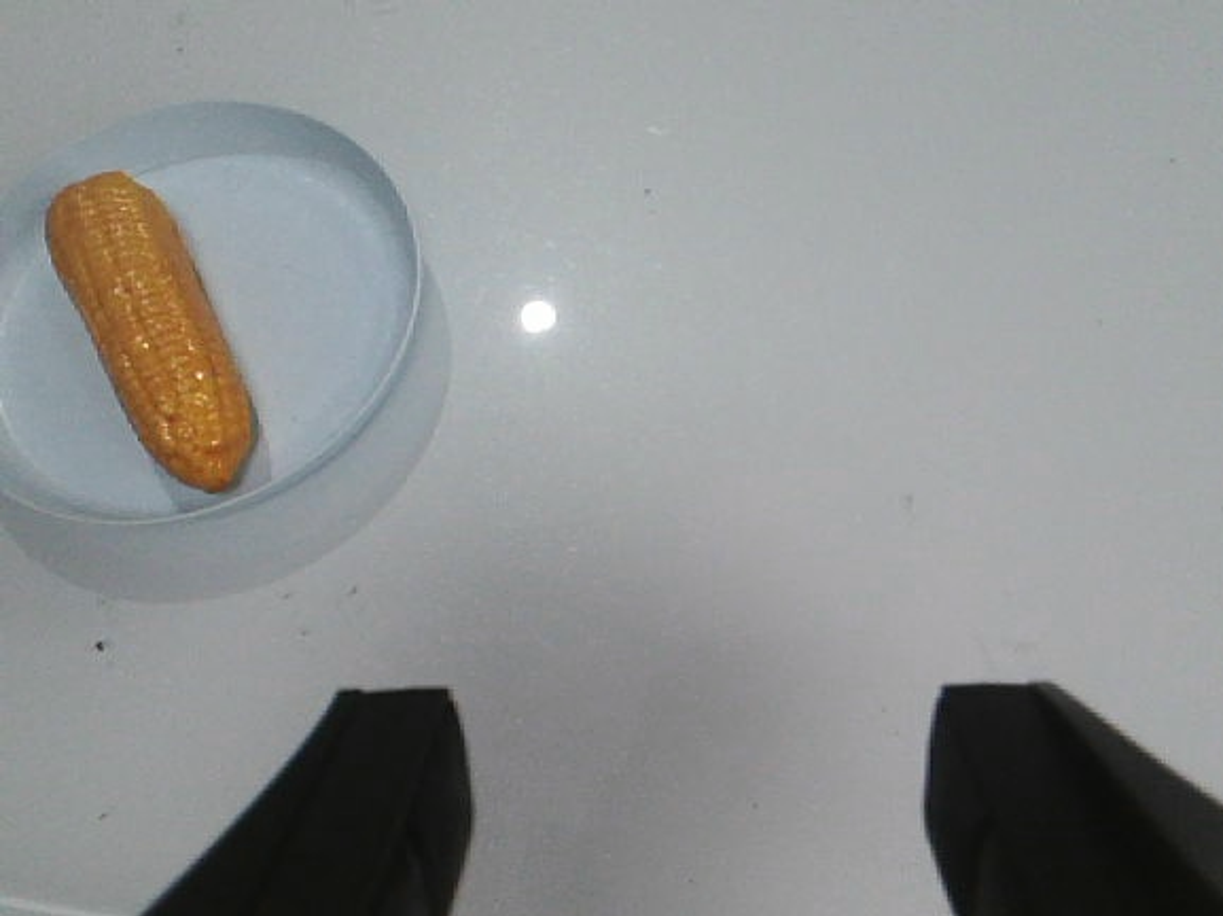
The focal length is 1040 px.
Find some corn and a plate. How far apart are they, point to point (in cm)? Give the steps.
Corn: pixel (119, 253), depth ≈ 37.4 cm
Plate: pixel (293, 221), depth ≈ 42.8 cm
Difference in the image plane ≈ 4.9 cm
Depth difference = 42.8 - 37.4 = 5.4 cm
Total distance = sqrt(difference in the image plane^2 + depth difference^2) = sqrt(4.9^2 + 5.4^2) = 7.3 cm
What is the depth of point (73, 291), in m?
0.38
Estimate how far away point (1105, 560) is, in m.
0.36
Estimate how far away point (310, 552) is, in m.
0.37
